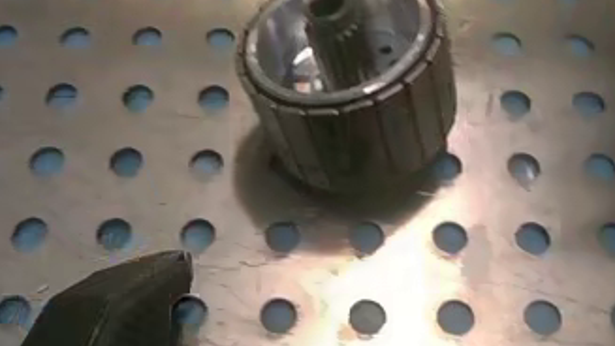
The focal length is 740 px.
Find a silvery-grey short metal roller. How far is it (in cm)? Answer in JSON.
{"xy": [343, 61], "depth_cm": 12.0}
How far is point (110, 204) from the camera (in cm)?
13.0
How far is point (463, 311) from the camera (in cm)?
12.1
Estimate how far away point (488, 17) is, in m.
0.152
